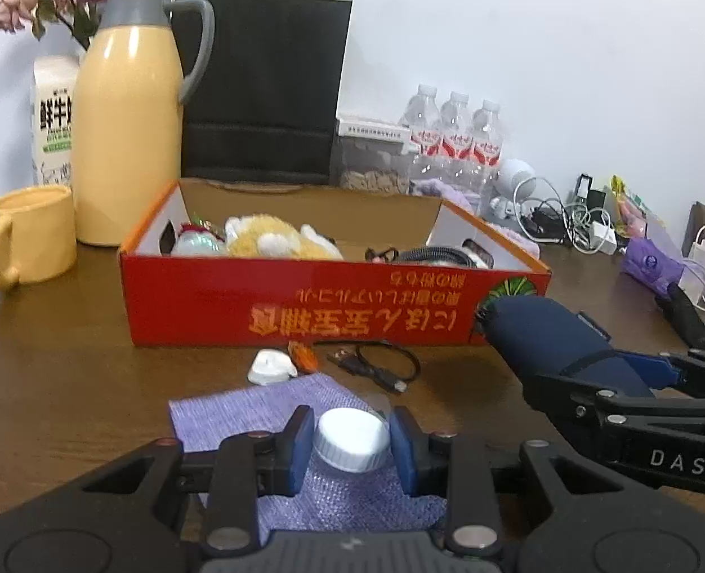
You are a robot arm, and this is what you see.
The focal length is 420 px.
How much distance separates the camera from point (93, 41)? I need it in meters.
around 0.338m
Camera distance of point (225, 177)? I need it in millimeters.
around 563mm
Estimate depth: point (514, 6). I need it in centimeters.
around 61.8cm
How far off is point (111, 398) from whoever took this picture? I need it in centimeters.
around 21.7cm
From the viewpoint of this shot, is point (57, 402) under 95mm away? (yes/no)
no
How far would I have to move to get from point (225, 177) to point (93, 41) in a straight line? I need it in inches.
around 10.8in
